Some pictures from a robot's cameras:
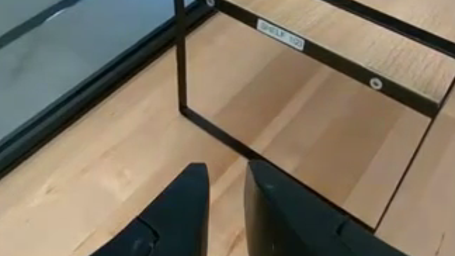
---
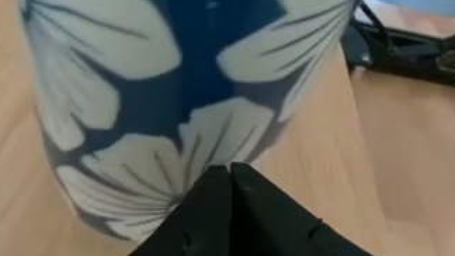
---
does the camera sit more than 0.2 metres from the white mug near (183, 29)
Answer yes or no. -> no
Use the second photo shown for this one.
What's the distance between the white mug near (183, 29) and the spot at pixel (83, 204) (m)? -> 0.072 metres
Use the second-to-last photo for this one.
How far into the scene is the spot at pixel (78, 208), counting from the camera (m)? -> 0.365 metres
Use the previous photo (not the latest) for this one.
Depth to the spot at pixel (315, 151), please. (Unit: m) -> 0.420 metres
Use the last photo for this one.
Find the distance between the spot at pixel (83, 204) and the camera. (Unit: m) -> 0.130 metres
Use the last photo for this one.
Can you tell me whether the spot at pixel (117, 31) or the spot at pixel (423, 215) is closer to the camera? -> the spot at pixel (117, 31)
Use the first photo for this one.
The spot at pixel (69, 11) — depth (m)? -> 1.935 metres
